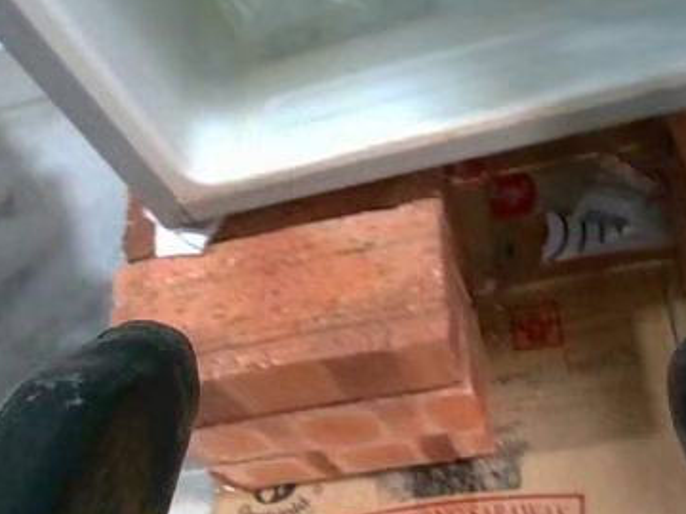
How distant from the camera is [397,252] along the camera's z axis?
0.434m

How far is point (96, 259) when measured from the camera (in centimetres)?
81.4

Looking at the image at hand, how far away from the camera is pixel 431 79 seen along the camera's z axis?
1.403ft

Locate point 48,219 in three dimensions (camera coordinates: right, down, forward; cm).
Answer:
(-31.5, -3.8, 86.2)

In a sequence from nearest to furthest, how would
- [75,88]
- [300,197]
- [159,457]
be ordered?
[159,457]
[75,88]
[300,197]

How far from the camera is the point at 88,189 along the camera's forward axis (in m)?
0.866

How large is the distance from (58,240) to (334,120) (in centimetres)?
50.6

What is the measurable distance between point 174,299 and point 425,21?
0.712 ft

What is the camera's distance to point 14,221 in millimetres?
879

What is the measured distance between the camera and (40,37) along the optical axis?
354mm

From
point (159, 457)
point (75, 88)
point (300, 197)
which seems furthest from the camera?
point (300, 197)

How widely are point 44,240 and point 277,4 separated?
504mm

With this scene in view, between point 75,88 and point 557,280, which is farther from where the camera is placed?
point 557,280

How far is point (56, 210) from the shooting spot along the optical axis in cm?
86.7

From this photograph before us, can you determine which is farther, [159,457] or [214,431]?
[214,431]

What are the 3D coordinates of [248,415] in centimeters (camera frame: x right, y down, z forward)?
(-5.8, 9.9, 48.0)

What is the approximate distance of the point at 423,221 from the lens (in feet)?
1.442

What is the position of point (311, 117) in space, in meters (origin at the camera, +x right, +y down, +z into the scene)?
(-0.017, -0.077, 0.444)

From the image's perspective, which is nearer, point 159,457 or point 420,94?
point 159,457

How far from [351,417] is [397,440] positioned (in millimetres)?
55

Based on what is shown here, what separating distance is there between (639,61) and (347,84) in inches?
6.14

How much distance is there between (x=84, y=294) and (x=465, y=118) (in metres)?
0.516

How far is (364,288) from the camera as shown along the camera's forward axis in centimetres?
43.0
